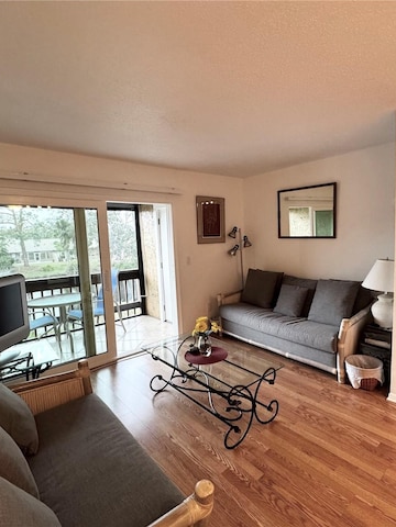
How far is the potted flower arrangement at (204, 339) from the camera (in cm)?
257.2
